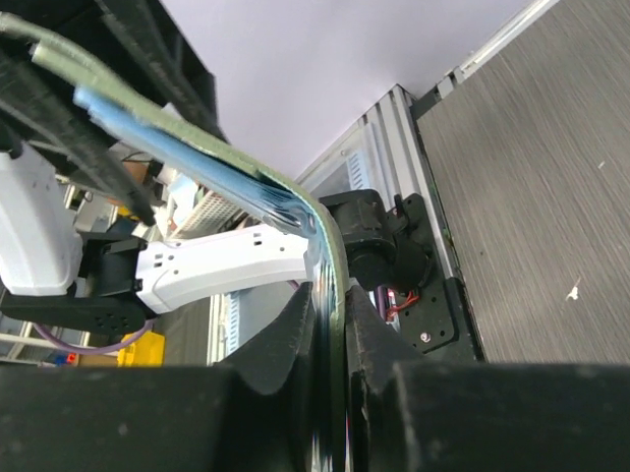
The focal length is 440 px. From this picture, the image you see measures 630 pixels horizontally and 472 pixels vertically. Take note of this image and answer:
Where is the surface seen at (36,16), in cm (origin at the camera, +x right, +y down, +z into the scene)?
(-10.6, -8.3, 17.2)

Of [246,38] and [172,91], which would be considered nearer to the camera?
[172,91]

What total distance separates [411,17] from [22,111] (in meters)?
0.556

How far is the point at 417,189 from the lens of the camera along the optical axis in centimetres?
56.7

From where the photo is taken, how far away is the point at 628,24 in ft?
1.332

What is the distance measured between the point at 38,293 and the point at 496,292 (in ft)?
1.424

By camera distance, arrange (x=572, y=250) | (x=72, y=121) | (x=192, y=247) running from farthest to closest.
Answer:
(x=192, y=247), (x=572, y=250), (x=72, y=121)

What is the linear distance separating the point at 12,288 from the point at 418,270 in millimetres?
391

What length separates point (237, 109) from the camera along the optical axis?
27.20 inches

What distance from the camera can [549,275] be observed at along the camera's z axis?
39.4cm

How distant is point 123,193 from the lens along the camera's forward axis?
0.158 metres

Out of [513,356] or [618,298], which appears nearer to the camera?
[618,298]

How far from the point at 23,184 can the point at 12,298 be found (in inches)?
5.44

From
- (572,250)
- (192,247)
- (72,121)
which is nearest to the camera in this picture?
(72,121)

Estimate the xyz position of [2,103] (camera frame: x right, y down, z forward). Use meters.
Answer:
(-0.107, -0.046, 0.156)

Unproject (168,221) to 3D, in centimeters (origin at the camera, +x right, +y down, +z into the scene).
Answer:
(-34.7, -3.5, 106.7)

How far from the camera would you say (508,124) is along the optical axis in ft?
1.590

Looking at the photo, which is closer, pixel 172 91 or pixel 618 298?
pixel 172 91

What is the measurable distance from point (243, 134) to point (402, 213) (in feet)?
1.056

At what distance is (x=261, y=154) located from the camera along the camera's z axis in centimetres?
77.2

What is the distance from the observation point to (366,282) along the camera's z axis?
44.9cm

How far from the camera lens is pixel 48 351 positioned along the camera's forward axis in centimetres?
336.3
